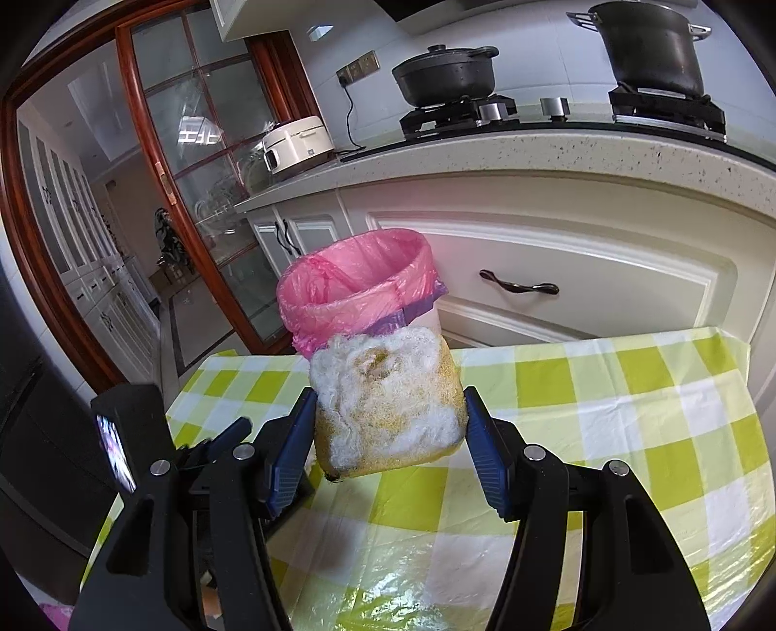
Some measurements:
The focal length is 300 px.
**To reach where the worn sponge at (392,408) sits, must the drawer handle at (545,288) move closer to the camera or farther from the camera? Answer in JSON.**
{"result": "closer"}

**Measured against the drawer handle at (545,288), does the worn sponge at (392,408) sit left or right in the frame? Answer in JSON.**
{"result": "left"}

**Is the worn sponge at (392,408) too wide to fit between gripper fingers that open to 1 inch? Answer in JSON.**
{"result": true}

